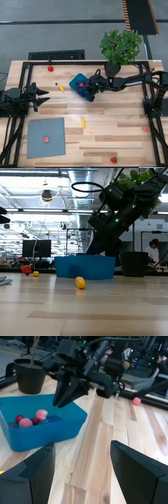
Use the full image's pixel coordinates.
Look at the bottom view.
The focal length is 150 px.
Along the tool's pointing axis, how far past the tip is the tupperware at <39, 429>? I need it in centimetres. Leave out the unit.
17.4
which way to nudge the arm for the tupperware at <39, 429>, left or right
left
